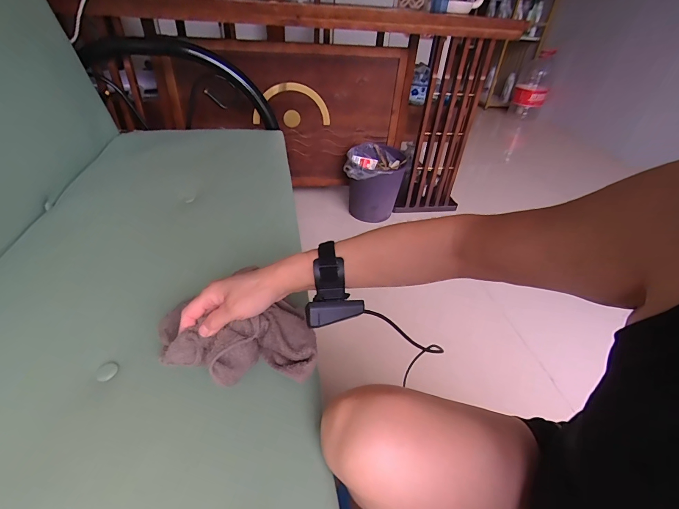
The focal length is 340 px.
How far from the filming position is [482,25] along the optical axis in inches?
45.04

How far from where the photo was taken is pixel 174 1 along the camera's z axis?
0.966 meters

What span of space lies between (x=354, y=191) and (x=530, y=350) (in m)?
0.846

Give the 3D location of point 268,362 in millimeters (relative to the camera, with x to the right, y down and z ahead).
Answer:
(-90, 136, 426)

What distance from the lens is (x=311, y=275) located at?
1.294 ft

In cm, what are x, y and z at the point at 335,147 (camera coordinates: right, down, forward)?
(-1.6, -46.4, 146.5)

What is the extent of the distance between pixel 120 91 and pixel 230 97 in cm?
33.4

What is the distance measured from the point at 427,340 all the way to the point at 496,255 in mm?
738

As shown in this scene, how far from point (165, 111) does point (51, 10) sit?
1.344 ft

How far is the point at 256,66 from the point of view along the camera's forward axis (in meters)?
1.235

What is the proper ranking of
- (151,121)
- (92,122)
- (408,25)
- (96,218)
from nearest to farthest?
(96,218) < (92,122) < (408,25) < (151,121)

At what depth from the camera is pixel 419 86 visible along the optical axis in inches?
55.55

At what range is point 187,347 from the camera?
38.7 centimetres

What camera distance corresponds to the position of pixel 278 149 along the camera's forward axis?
106.2cm

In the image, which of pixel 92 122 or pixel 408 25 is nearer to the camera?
pixel 92 122

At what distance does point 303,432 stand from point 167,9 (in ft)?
3.992

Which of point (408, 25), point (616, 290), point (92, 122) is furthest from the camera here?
point (408, 25)

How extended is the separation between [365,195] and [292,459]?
1.166 metres

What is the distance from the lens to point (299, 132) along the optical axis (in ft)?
4.594

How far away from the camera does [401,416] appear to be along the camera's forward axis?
311 millimetres

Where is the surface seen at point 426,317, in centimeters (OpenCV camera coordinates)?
(25.7, 18.7, 99.5)

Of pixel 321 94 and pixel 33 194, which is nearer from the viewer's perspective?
pixel 33 194

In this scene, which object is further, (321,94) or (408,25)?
(321,94)
